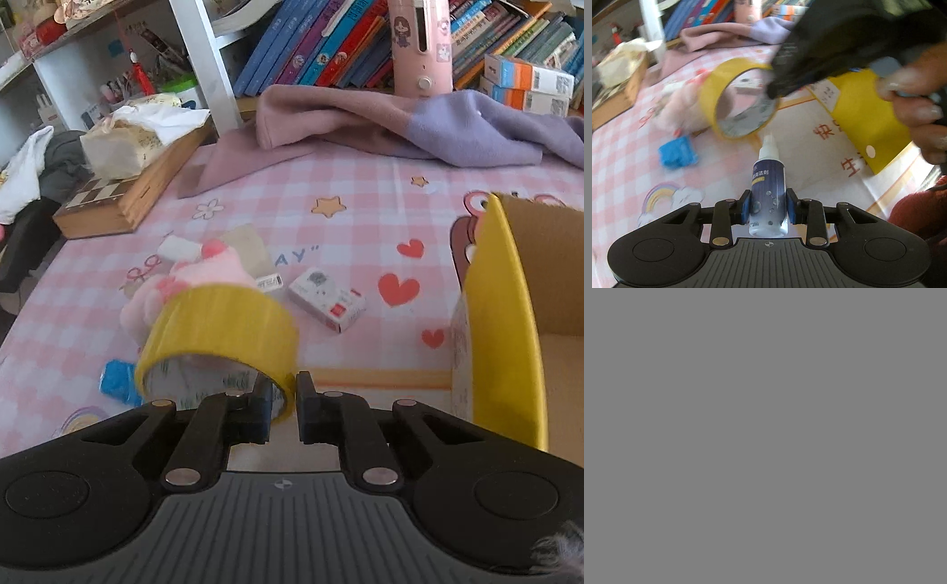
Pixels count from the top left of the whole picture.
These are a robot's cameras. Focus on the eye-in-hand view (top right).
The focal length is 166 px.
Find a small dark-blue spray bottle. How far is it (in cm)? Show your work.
Location: (768, 188)
Opposite edges: (751, 187), (785, 185)
Span in pixels = sqrt((785 - 751)^2 + (187 - 185)^2) = 34 px
True span: about 2.7 cm
Distance = focal length * true span / span in pixels = 166 * 2.7 / 34 = 13.2 cm
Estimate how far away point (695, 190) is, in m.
0.178
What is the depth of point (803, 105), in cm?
26.4
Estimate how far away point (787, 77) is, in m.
0.094
